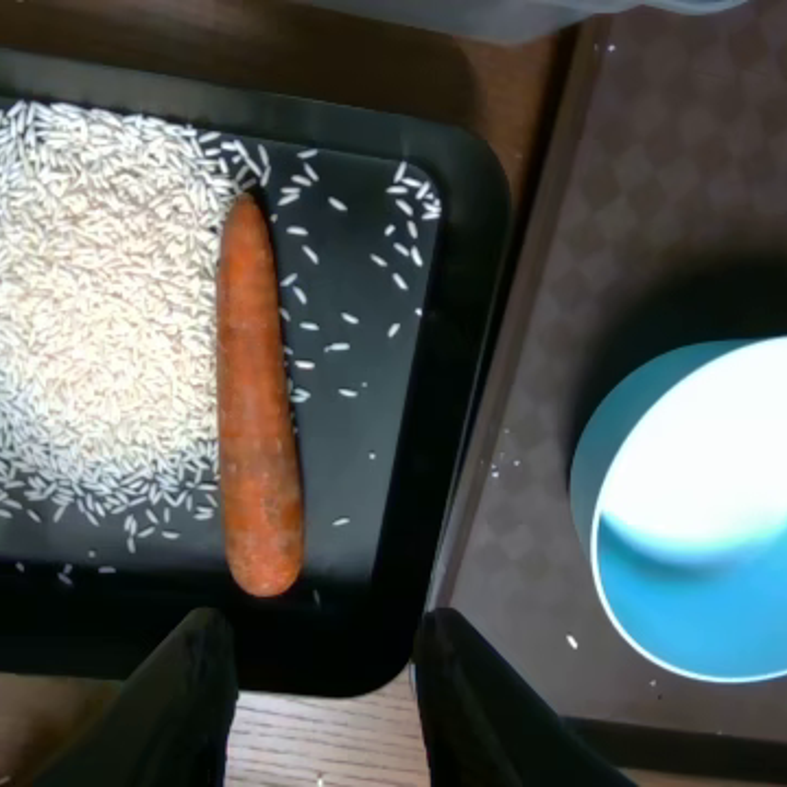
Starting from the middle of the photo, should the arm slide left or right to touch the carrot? left
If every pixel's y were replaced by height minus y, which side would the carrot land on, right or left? left
